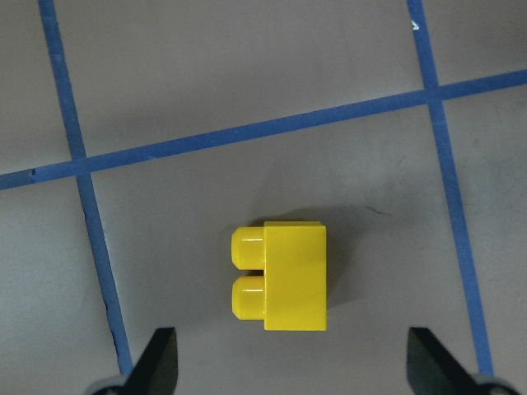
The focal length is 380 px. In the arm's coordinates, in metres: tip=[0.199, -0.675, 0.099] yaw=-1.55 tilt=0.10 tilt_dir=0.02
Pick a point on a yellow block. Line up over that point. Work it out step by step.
Yellow block: at (286, 296)
Spot straight below the gripper: (287, 294)
Gap right in the image ≈ -0.001 m
Gap up in the image ≈ -0.002 m
Image right, in the arm's axes = (cos(yaw), sin(yaw)) = (cos(-1.55), sin(-1.55)) = (0.021, -1.000)
Image up, in the arm's axes = (-sin(yaw), cos(yaw)) = (1.000, 0.021)
Move = gap right × image right + gap up × image up = -0.001 × (0.021, -1.000) + (-0.002) × (1.000, 0.021) = (-0.002, 0.001) m
New position = tip + move = (0.199, -0.675) + (-0.002, 0.001) = (0.197, -0.674) m
Length of the move = √((-0.002)² + 0.001²) = 0.002 m
Lined up before moving (within 0.02 m)? 0.002 < 0.02, so yes
